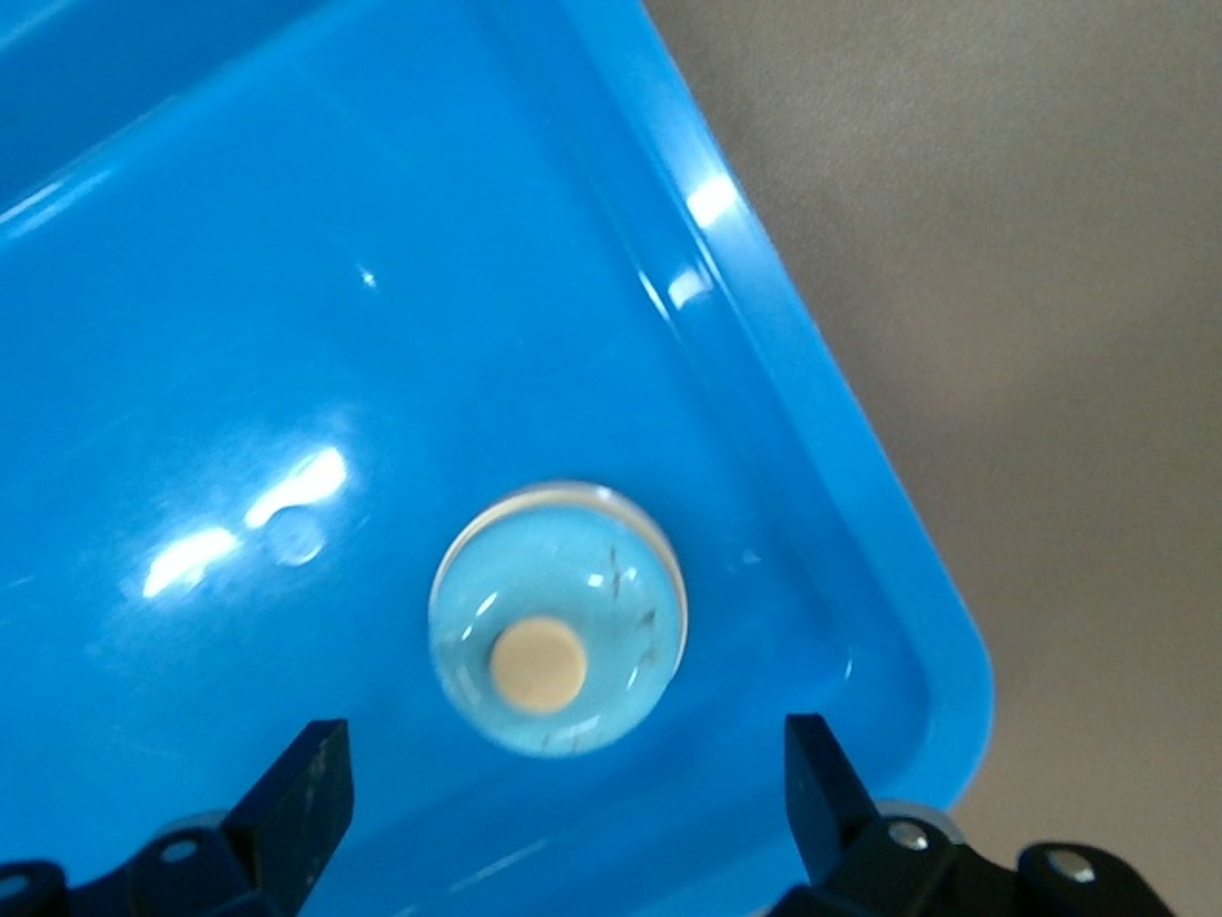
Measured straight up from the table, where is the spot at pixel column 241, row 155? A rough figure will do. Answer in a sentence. The spot at pixel column 241, row 155 is 0 cm above the table.
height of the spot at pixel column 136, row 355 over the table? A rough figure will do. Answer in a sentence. Measured up from the table, the spot at pixel column 136, row 355 is at 0 cm.
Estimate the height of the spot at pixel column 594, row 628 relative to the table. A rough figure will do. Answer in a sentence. Relative to the table, the height of the spot at pixel column 594, row 628 is 4 cm.
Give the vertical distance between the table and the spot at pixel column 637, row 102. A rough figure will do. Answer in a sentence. Measured up from the table, the spot at pixel column 637, row 102 is at 3 cm.
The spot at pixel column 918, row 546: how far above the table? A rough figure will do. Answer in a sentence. Measured up from the table, the spot at pixel column 918, row 546 is at 3 cm.
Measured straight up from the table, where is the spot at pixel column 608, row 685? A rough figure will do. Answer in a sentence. The spot at pixel column 608, row 685 is 4 cm above the table.
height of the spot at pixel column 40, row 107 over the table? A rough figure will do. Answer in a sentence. Relative to the table, the height of the spot at pixel column 40, row 107 is 2 cm.
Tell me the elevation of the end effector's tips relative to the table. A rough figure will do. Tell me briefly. The tool tip's height over the table is 4 cm.
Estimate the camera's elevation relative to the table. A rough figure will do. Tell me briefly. The camera is 19 cm above the table.
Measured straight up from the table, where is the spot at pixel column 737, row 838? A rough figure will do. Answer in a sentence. Measured up from the table, the spot at pixel column 737, row 838 is at 2 cm.
